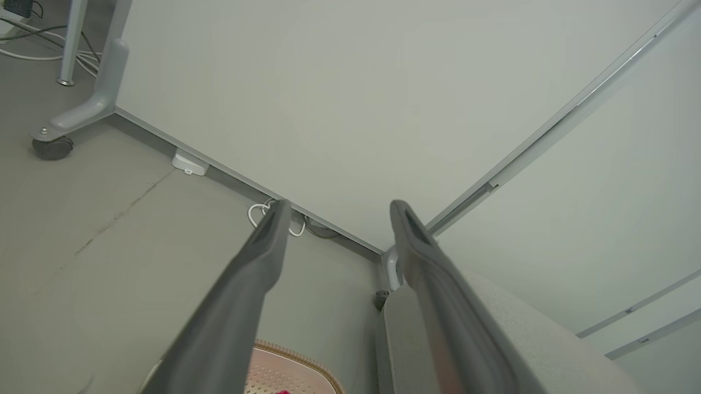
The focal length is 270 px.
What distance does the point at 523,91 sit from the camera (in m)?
0.67

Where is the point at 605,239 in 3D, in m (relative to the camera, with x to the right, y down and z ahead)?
(0.921, 0.184, 0.936)

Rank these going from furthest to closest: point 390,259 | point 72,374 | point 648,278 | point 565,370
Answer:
point 648,278 > point 390,259 > point 565,370 > point 72,374

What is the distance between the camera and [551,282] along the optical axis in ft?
3.51

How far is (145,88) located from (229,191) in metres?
0.34

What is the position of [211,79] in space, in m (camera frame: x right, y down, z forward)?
(-0.335, -0.263, 0.637)

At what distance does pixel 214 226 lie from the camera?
693 millimetres

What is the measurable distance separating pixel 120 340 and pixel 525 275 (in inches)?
48.85

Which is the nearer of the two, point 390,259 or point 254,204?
point 254,204

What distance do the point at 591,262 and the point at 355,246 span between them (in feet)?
3.00

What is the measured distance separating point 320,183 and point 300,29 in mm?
401

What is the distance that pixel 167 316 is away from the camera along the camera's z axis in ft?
1.60

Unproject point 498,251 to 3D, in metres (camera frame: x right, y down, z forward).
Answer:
(0.539, 0.231, 0.969)

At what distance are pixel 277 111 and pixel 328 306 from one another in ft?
1.78

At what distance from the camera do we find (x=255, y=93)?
65.6 centimetres

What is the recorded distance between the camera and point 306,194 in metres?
0.83

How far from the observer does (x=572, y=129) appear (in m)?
0.71

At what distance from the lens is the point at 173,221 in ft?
2.06

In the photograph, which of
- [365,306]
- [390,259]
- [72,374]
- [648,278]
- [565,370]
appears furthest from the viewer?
[648,278]

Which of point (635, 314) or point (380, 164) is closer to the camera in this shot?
point (380, 164)

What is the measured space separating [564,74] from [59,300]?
1.12 m

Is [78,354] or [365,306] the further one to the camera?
[365,306]

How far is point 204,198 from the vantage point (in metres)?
0.73
